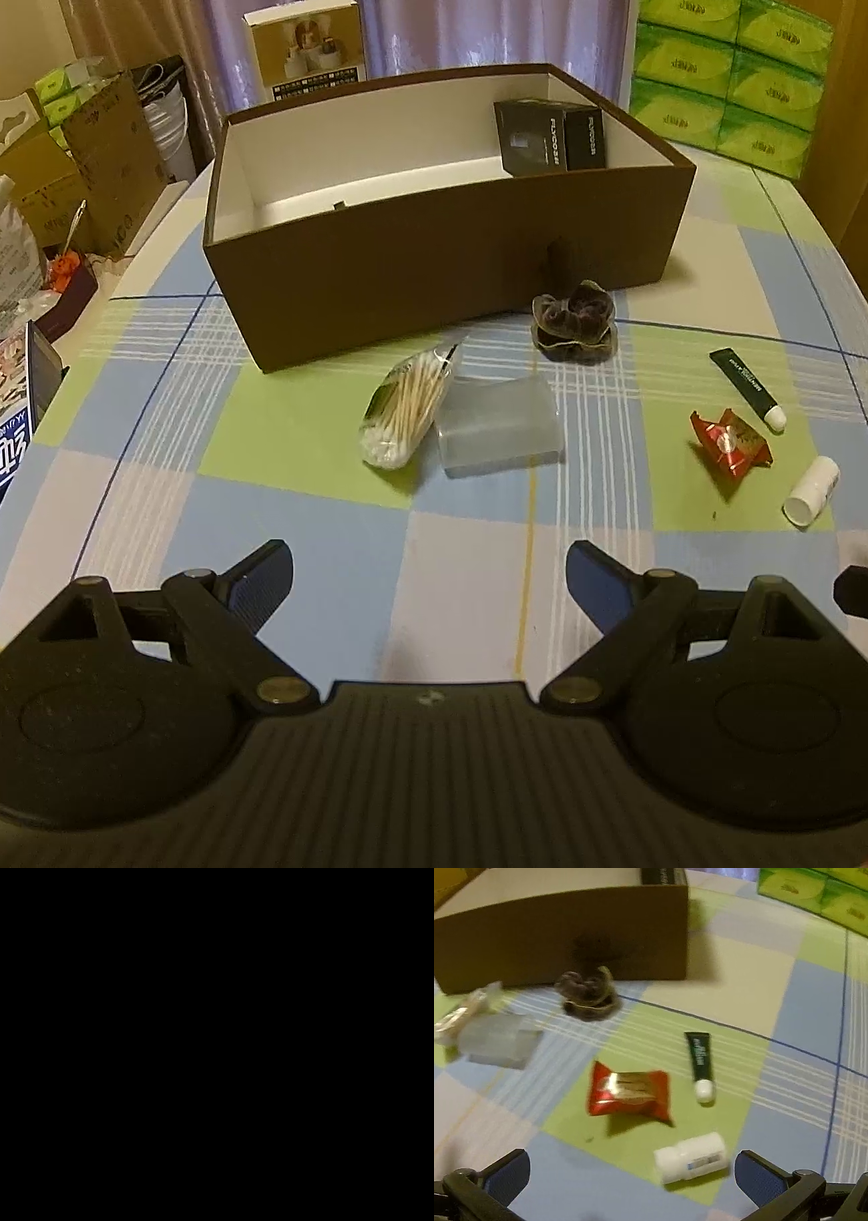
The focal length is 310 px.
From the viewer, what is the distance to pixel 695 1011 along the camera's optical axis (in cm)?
33.2

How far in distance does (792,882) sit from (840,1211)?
0.59 metres

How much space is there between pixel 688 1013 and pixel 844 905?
389 millimetres

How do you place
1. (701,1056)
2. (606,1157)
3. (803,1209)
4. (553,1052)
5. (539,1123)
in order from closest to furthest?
(803,1209) < (606,1157) < (539,1123) < (701,1056) < (553,1052)

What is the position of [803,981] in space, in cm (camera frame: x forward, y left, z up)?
(36.3, -19.1, 8.1)

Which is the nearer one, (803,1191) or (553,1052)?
(803,1191)

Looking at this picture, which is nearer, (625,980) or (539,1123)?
(539,1123)

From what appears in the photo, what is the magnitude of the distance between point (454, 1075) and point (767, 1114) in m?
0.30

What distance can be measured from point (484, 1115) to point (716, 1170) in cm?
20.3

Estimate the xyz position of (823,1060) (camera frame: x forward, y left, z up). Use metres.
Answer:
(0.282, -0.171, -0.012)

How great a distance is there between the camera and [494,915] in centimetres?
29.6

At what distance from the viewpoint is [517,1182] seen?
104mm

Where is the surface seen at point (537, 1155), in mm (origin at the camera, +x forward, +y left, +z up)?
(227, 88, -86)

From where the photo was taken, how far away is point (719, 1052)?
0.964 ft

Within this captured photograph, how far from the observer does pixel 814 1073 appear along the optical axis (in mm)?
272

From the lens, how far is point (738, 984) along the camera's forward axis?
14.16 inches

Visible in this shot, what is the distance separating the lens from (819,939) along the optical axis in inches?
17.17

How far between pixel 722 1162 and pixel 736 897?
504 mm

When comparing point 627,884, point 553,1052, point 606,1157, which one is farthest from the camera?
point 627,884

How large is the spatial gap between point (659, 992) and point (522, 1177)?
27.5cm

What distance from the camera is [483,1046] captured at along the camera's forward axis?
282 mm

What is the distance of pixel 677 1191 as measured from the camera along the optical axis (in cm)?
20.7

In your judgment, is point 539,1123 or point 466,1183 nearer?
point 466,1183
